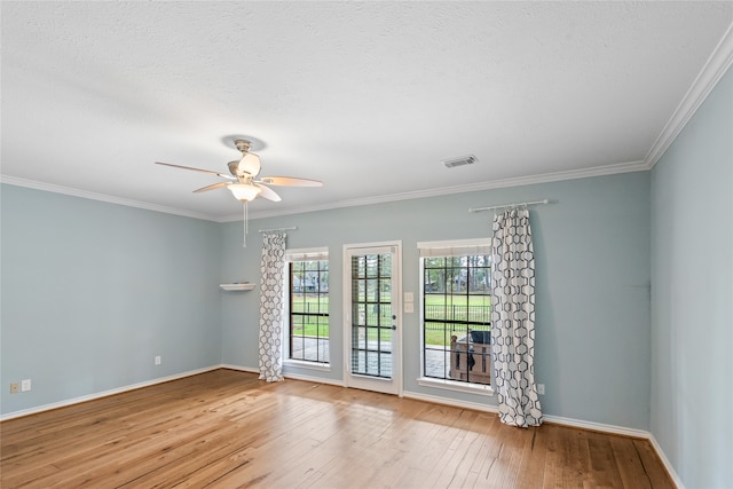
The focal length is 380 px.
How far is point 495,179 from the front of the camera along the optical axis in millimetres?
4371

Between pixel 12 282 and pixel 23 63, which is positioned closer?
pixel 23 63

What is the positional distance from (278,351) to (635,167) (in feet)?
16.9

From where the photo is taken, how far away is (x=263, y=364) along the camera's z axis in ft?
19.4

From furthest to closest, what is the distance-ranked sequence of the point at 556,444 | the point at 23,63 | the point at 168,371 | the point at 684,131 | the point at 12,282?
the point at 168,371
the point at 12,282
the point at 556,444
the point at 684,131
the point at 23,63

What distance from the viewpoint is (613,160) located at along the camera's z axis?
3713mm

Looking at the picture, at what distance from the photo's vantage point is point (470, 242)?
4.65m

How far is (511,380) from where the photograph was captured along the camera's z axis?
4.12 metres

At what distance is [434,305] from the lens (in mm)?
4930

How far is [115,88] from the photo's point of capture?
89.7 inches

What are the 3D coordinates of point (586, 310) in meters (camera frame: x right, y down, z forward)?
(2.31, 0.70, 3.98)

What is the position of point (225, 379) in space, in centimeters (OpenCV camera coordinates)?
(-221, 211, 594)

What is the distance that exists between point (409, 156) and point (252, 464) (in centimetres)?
303

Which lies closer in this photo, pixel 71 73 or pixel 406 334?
pixel 71 73

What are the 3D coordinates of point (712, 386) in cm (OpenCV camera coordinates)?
(203, 83, 223)

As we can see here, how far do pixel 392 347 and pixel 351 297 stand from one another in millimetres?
936

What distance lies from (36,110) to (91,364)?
12.1ft

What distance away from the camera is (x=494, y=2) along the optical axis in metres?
1.58

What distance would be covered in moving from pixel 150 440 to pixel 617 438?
454cm

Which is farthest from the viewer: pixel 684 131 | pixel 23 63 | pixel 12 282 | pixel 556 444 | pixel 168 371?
pixel 168 371

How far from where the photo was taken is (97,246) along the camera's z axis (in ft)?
16.8

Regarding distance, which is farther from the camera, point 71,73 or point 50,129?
point 50,129

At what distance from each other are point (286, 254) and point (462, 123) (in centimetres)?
400
